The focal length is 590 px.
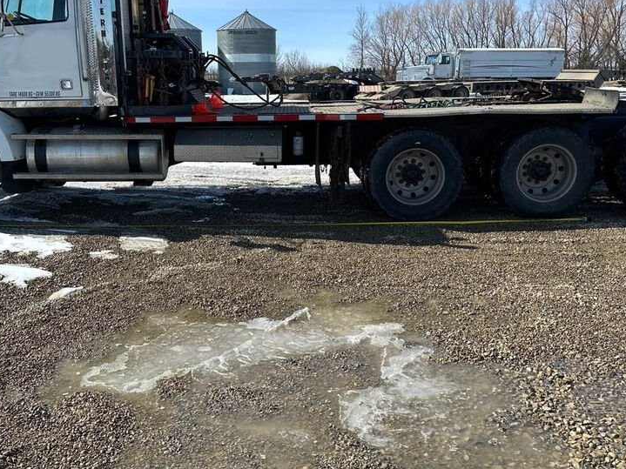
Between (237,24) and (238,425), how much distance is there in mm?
48054

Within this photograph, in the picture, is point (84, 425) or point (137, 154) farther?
point (137, 154)

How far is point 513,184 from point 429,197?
1033mm

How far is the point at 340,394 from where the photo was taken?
11.6ft

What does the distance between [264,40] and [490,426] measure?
157 feet

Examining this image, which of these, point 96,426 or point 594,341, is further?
point 594,341

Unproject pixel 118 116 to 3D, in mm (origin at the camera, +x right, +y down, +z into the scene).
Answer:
(-2520, -1537, 7454)

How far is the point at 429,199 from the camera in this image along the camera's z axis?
24.7 ft

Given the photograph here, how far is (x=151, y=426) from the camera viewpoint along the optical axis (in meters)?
3.18

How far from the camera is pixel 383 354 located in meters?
4.03

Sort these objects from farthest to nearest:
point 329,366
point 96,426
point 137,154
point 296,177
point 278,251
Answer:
point 296,177 → point 137,154 → point 278,251 → point 329,366 → point 96,426

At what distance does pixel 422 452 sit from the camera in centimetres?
302

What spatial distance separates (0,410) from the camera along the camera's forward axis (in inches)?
129

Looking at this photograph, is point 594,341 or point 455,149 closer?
point 594,341

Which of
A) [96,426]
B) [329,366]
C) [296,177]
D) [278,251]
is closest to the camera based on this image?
[96,426]

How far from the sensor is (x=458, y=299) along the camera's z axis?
498cm

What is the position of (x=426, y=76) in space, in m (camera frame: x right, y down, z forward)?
(6.28, -8.85, 33.15)

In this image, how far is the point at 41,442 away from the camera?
9.84ft

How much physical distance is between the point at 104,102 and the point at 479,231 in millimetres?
4844

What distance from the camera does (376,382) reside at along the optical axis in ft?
12.1

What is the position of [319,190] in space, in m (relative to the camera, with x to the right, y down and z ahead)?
(0.11, -0.71, 9.59)

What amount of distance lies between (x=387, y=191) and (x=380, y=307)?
2.91 metres

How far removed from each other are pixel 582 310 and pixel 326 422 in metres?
2.53
